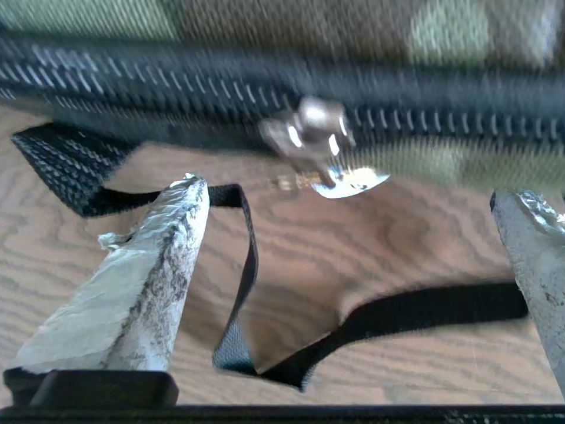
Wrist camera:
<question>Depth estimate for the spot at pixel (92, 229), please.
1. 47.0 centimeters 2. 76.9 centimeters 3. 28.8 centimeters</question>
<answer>3. 28.8 centimeters</answer>
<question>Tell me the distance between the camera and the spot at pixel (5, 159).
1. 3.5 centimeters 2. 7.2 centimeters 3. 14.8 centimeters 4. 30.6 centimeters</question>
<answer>4. 30.6 centimeters</answer>
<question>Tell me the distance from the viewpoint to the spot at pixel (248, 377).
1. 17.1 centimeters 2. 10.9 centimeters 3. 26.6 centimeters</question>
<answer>3. 26.6 centimeters</answer>
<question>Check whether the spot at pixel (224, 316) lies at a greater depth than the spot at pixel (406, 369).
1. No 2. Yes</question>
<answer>2. Yes</answer>
